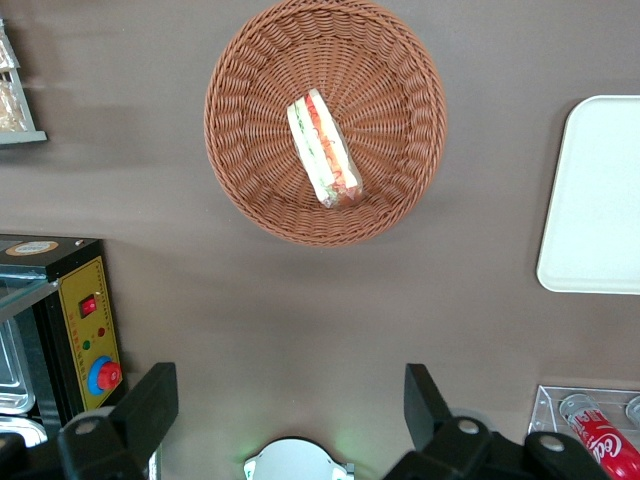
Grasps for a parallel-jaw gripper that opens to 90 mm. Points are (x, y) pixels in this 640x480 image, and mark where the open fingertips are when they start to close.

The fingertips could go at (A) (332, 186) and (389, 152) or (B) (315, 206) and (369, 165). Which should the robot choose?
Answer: B

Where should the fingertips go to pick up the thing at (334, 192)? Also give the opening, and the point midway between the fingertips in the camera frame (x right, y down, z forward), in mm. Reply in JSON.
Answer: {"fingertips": [[293, 169], [371, 177]], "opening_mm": 88, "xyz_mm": [11, -82, 442]}

